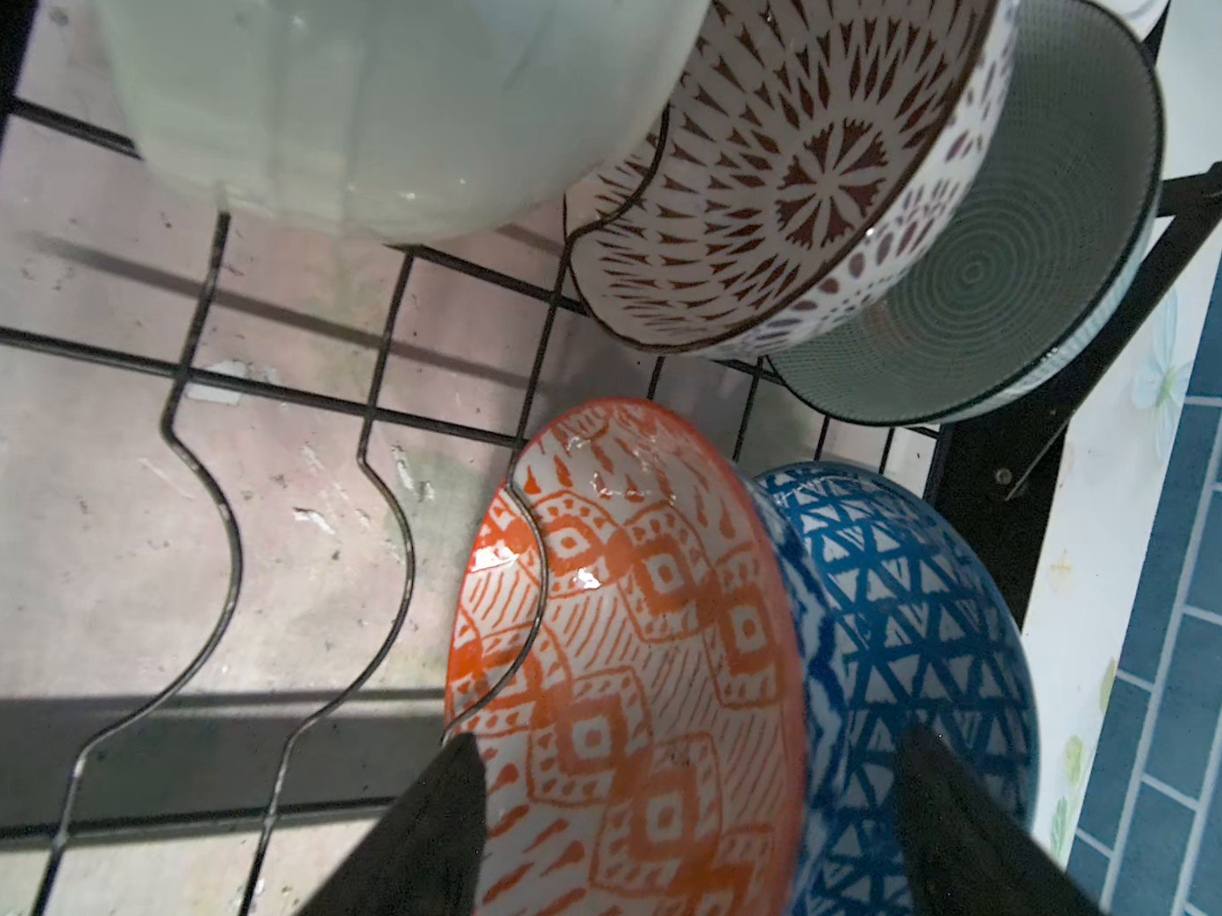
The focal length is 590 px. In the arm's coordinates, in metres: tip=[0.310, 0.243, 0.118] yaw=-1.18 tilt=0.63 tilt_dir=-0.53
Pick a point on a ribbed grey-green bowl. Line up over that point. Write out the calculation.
Ribbed grey-green bowl: pixel (1015, 288)
Spot straight below the gripper: (563, 614)
Offset right in the picture: about 0.111 m
Offset up in the picture: about 0.075 m
Picture right, in the arm's axes = (cos(yaw), sin(yaw)) = (cos(-1.18), sin(-1.18)) = (0.381, -0.925)
Picture up, in the arm's axes = (-sin(yaw), cos(yaw)) = (0.925, 0.381)
Move = offset right * picture right + offset up * picture up = 0.111 * (0.381, -0.925) + 0.075 * (0.925, 0.381) = (0.112, -0.074) m
Target = tip + move = (0.310, 0.243) + (0.112, -0.074) = (0.422, 0.169) m
Length of the move = sqrt(0.112^2 + (-0.074)^2) = 0.134 m
Lined up to begin with (within 0.02 m)? 0.134 >= 0.02, so no
